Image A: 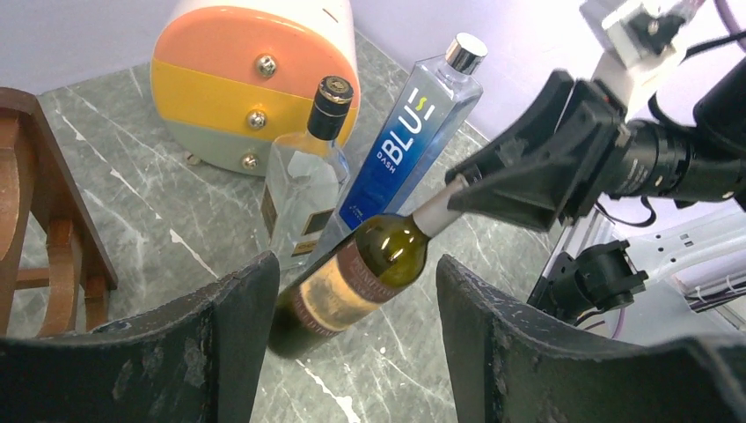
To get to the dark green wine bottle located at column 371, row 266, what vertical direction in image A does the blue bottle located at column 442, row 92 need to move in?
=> Down
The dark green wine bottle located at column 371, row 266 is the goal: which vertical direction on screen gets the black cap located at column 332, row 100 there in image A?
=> Down
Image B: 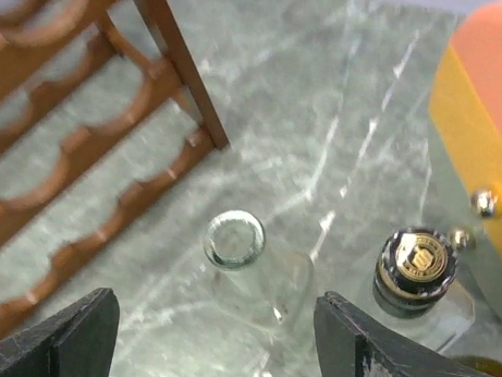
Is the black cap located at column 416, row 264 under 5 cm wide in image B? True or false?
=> True
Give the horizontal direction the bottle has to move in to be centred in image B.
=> Left
